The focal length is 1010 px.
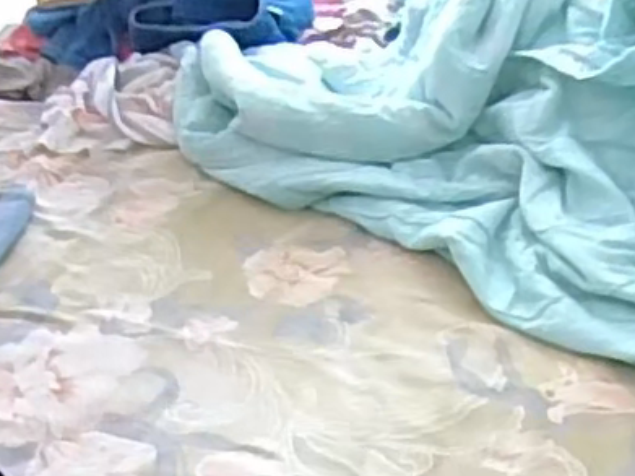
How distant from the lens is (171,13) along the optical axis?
141.4 centimetres

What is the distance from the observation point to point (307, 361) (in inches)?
35.28

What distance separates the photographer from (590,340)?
0.864 metres

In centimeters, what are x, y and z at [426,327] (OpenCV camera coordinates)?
(9.9, 8.1, 92.0)

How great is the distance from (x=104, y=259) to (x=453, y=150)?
391mm

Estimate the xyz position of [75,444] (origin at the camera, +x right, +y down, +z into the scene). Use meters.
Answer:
(-0.199, 0.170, 0.823)

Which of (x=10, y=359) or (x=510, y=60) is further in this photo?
(x=510, y=60)

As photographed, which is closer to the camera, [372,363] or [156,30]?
[372,363]

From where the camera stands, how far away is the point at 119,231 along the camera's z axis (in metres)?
1.117

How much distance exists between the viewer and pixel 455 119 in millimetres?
1088

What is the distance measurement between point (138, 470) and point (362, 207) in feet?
1.304

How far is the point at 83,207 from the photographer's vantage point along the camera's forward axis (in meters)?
1.169

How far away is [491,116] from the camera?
110.4 cm

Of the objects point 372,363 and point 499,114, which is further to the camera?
point 499,114

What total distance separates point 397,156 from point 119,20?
0.635 meters

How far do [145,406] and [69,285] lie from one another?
224 millimetres

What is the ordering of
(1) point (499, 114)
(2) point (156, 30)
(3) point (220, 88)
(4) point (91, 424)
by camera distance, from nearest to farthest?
(4) point (91, 424) → (1) point (499, 114) → (3) point (220, 88) → (2) point (156, 30)

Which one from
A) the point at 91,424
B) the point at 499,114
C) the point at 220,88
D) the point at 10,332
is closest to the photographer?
the point at 91,424

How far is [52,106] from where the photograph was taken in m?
1.372

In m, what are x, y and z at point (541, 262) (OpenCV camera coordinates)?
(0.203, 0.022, 0.925)

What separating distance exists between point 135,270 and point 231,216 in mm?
133

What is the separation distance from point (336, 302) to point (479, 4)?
392 millimetres

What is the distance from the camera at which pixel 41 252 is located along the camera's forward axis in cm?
108.4
